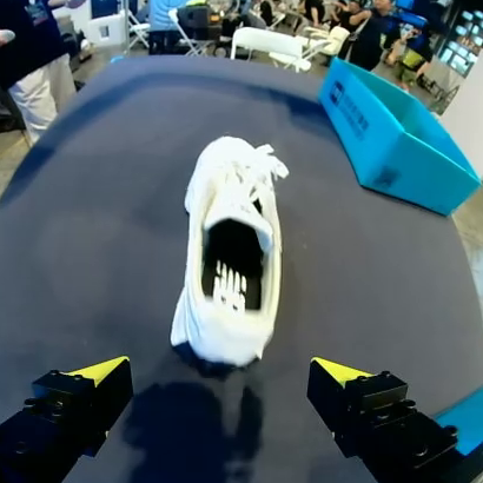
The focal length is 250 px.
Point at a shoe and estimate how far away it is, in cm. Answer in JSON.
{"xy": [237, 300], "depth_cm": 22.8}
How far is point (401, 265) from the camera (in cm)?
31.8
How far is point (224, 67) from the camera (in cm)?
54.6
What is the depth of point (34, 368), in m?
0.21
